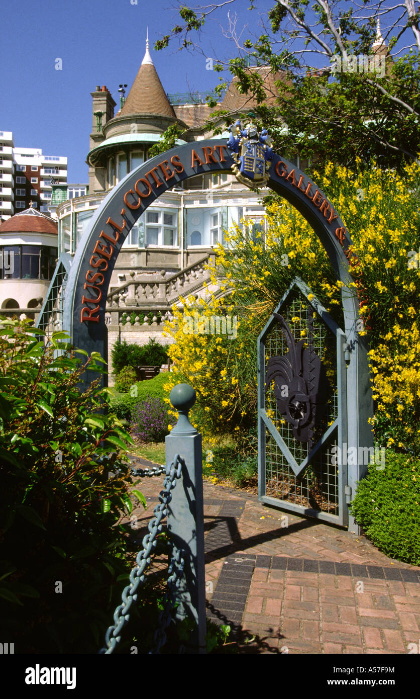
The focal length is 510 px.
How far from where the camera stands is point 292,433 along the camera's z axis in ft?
23.4

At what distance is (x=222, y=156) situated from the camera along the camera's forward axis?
4.93 m

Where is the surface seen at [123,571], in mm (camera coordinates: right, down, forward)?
(-398, 1017, 2348)

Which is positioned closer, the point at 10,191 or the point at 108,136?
the point at 108,136

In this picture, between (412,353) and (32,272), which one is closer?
(412,353)

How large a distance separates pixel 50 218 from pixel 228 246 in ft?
123

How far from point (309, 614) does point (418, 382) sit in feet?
8.52

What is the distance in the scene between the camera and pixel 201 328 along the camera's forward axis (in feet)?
27.4

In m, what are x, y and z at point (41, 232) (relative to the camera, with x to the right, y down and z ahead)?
(-13.11, -9.12, 39.72)

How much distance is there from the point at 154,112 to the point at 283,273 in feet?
89.1

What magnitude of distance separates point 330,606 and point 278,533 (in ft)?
5.63

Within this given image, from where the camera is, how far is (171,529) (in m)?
2.99

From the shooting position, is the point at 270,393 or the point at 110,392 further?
the point at 270,393

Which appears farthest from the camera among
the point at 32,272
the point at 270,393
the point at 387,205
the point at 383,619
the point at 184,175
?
the point at 32,272

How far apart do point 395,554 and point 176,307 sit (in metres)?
5.03

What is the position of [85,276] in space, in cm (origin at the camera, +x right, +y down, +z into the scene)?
(-91, -53, 374)

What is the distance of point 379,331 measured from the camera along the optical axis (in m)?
6.02

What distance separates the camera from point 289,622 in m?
3.82

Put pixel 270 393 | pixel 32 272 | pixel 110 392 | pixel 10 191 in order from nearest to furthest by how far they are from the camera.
pixel 110 392
pixel 270 393
pixel 32 272
pixel 10 191

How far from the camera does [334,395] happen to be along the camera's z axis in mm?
6078

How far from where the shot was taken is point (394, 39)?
1076 centimetres

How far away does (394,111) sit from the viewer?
9867 millimetres

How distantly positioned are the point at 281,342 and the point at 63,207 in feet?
91.1
